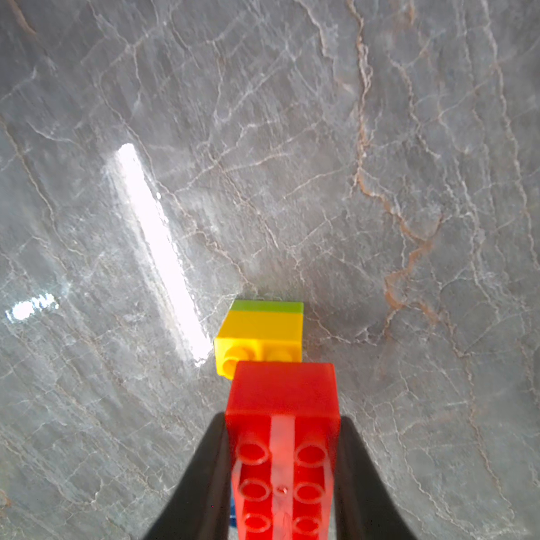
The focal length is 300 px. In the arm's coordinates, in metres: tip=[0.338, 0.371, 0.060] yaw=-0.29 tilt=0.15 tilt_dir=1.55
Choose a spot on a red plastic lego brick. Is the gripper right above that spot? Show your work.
Red plastic lego brick: at (281, 467)
Where the gripper would land: (281, 434)
Gap right in the image ≈ 0.001 m
Gap up in the image ≈ -0.003 m
Image right, in the arm's axes = (cos(yaw), sin(yaw)) = (cos(-0.29), sin(-0.29)) = (0.958, -0.286)
Image up, in the arm's axes = (-sin(yaw), cos(yaw)) = (0.286, 0.958)
Move = gap right · image right + gap up · image up = 0.001 · (0.958, -0.286) + (-0.003) · (0.286, 0.958) = (0.000, -0.003) m
Target = tip + move = (0.338, 0.371) + (0.000, -0.003) = (0.338, 0.368) m
Length of the move = √(0.000² + (-0.003)²) = 0.003 m
Lined up (within 0.02 m)? 0.003 < 0.02, so yes
